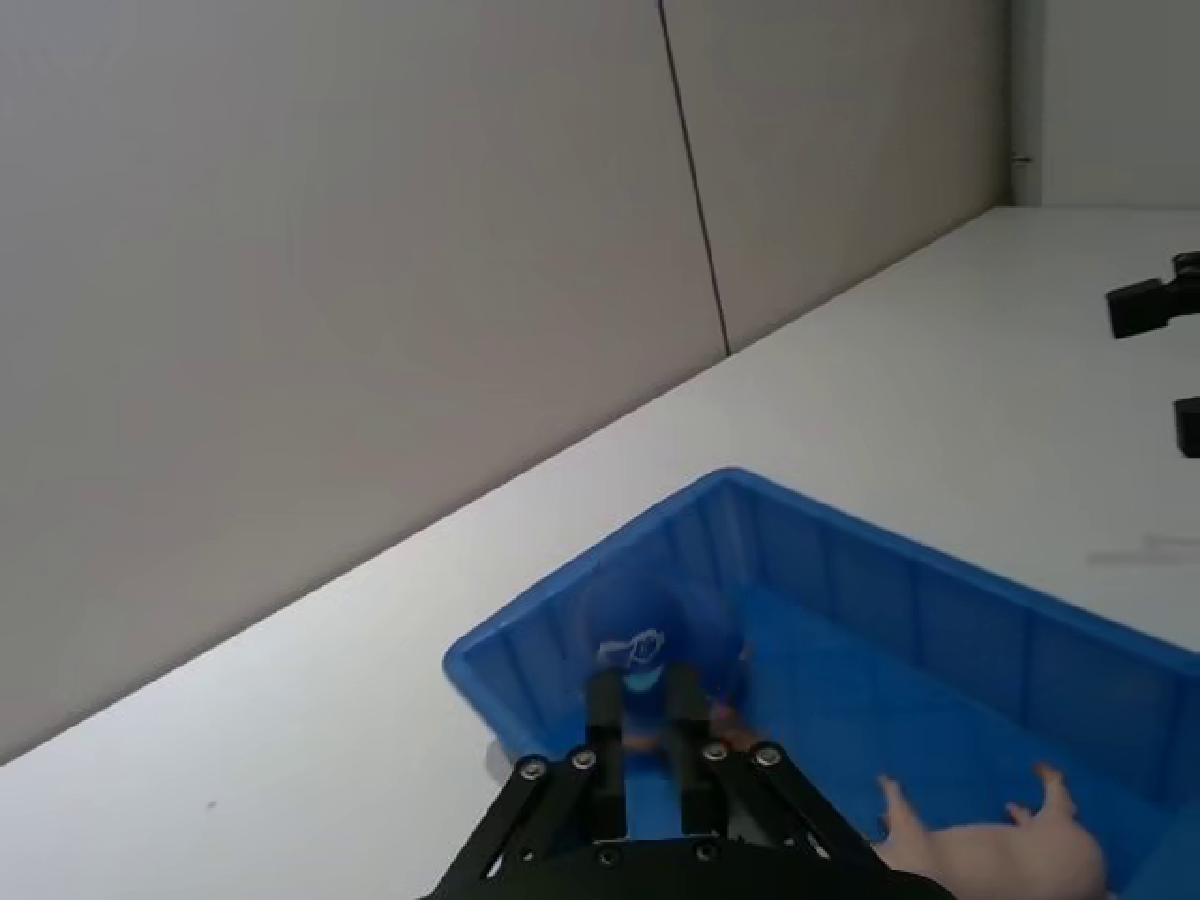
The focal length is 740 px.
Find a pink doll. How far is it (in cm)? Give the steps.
Location: (979, 852)
Endpoints: (889, 831), (1088, 831)
Size in the image = 1088 - 889 = 199 px
Physical size ≈ 6.0 cm
Depth = focal length * physical size / size in the image = 740 * 6.0 / 199 = 22.3 cm
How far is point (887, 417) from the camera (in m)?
0.511
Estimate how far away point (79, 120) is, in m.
0.379
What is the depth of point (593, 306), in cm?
58.3
